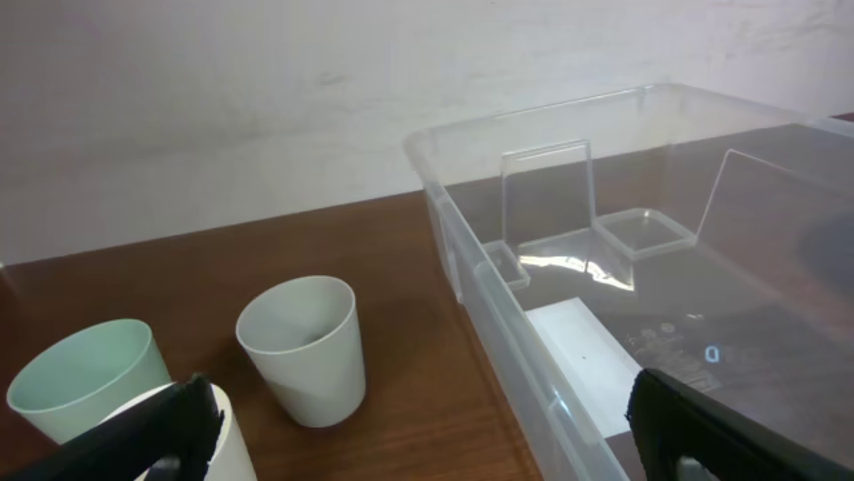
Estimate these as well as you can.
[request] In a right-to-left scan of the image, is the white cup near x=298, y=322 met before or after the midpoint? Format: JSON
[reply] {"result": "after"}
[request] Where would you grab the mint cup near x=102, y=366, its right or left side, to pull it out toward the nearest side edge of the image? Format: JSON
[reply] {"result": "left"}
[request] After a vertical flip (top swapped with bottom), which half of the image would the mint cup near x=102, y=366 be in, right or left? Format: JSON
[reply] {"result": "left"}
